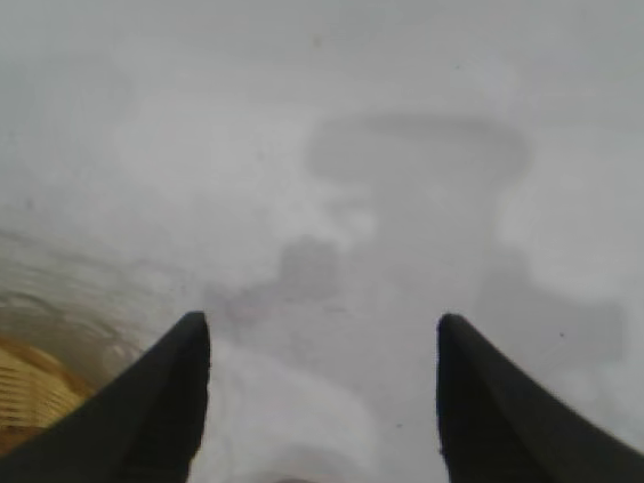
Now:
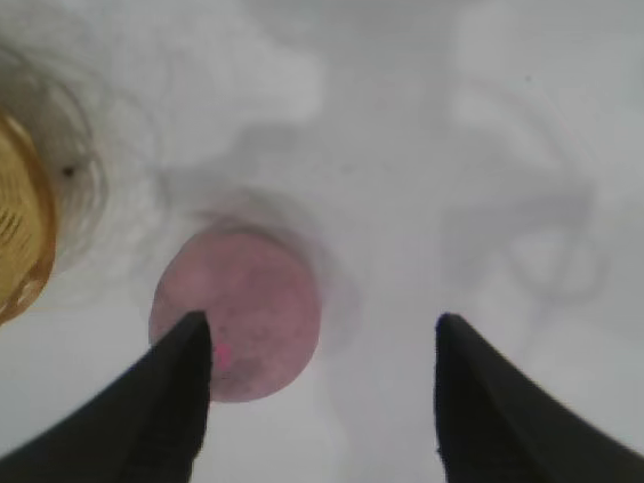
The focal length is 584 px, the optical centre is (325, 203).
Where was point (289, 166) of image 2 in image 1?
[346, 430]
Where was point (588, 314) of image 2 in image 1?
out of view
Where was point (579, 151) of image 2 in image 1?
[627, 411]
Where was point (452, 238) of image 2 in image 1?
out of view
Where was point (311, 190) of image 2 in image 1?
[368, 454]
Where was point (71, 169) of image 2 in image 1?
hidden
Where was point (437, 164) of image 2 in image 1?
hidden
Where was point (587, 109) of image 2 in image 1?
[627, 370]
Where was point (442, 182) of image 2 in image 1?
hidden
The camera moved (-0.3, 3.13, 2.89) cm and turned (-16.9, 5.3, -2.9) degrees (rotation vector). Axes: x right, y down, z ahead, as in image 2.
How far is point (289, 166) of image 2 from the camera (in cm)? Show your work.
In image 1: (346, 430)
Lens distortion: small
Without the rotation = (346, 430) rotated by (16.9, -5.3, 2.9) degrees = (285, 247)
Parallax in y = 247 − 166 = 81 px
Pixels from centre = 247 − 203 = 44 px
Depth = (focal length × move down − pixels from centre × move ahead) / parallax = (584 × 3.13 − 44 × 2.89) / 81 = (1827.92 − 127.16) / 81 = 1700.76 / 81 = 21.0 cm
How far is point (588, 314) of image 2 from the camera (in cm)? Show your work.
In image 1: out of view, so can't triangulate
Estimated depth ≈ 22.4 cm
